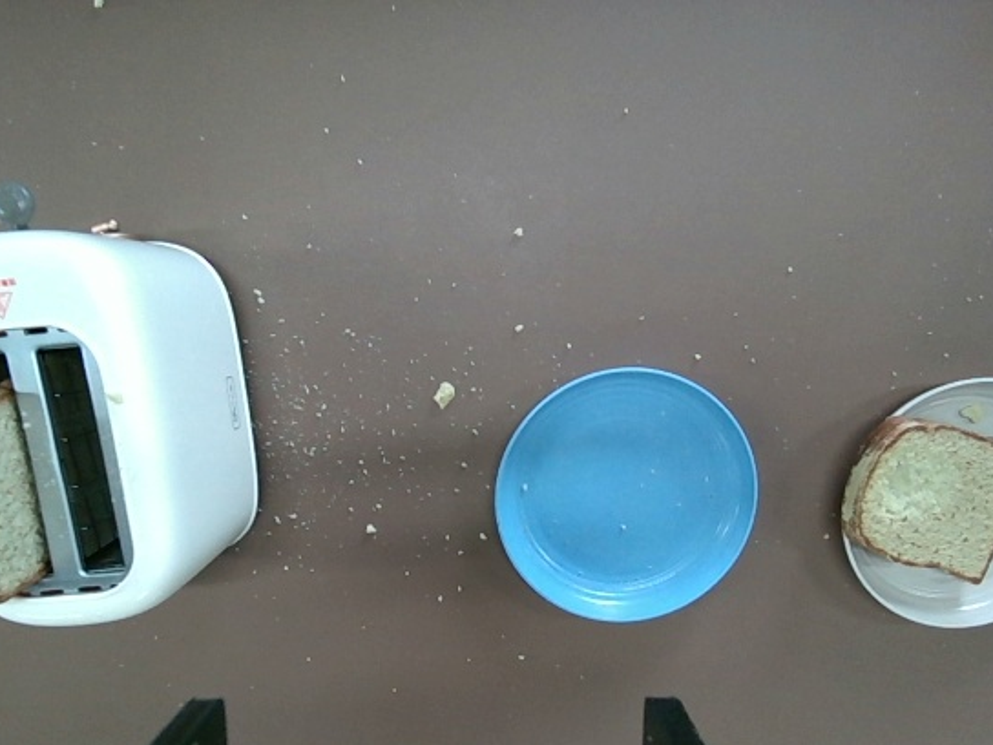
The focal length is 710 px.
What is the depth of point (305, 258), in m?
0.52
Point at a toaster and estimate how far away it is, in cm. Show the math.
Location: (108, 329)
Edge pixels: (53, 231), (115, 620)
Size in pixels = √((115 - 53)² + (620 - 231)²) = 394 px
Real size ≈ 21.5 cm
Distance from the camera = focal length · real size / size in pixels = 710 · 21.5 / 394 = 38.7 cm
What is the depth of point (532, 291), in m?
0.52
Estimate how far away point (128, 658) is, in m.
0.58
